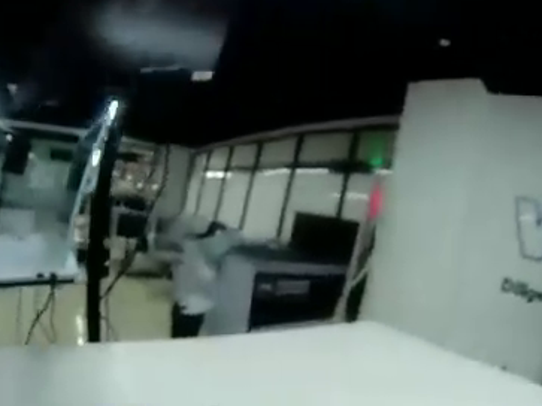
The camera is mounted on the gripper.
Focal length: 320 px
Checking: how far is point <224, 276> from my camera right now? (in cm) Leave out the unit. 221.3
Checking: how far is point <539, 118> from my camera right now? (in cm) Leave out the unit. 185.1
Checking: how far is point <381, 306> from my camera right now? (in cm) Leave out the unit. 242.1
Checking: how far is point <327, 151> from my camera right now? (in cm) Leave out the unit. 417.4
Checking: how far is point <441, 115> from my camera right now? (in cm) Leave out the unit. 240.4
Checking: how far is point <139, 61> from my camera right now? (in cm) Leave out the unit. 45.4
